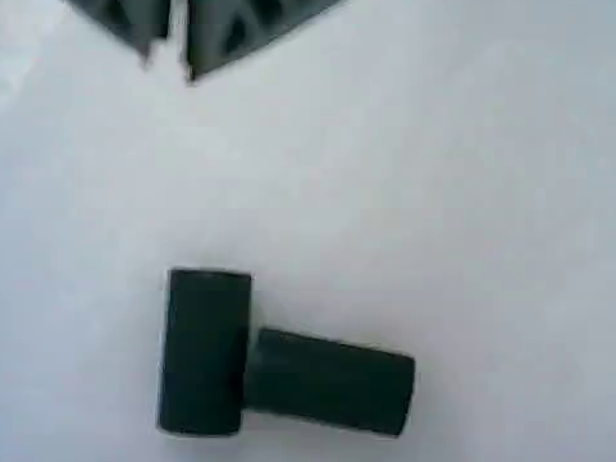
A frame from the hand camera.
I'd like the distance from the camera to the spot at pixel (306, 324).
A: 11.4 inches
B: 91.8 inches
C: 22.8 inches
D: 45.8 inches
A: 11.4 inches
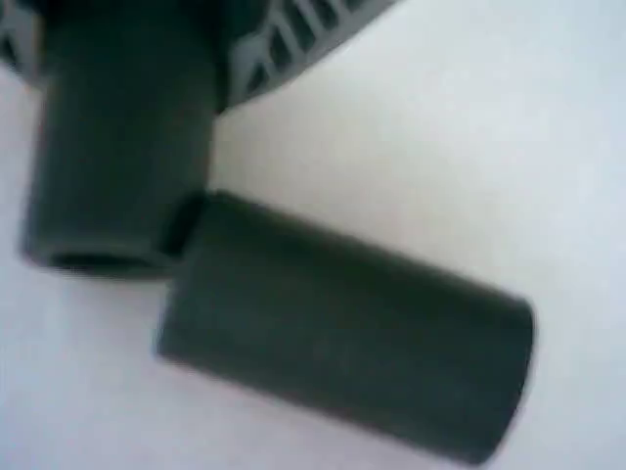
I'd like the distance from the camera to the spot at pixel (551, 338).
A: 5.6 inches
B: 9.1 inches
A: 5.6 inches
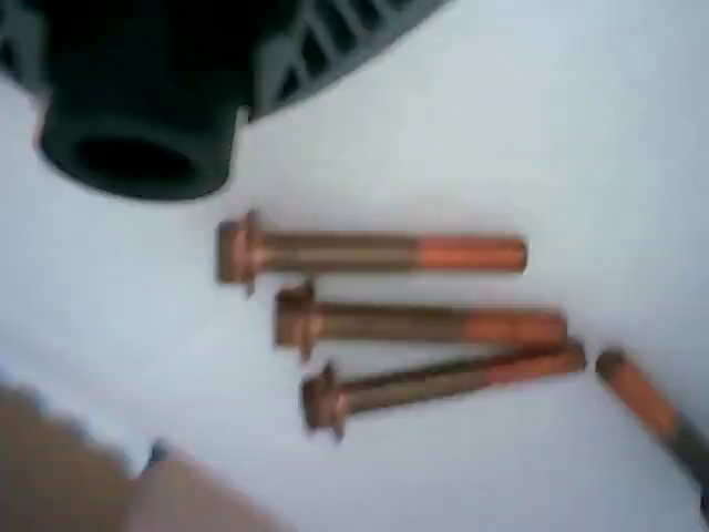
I'd like the distance from the camera to the spot at pixel (650, 510).
A: 7.9 inches
B: 5.2 inches
A: 7.9 inches
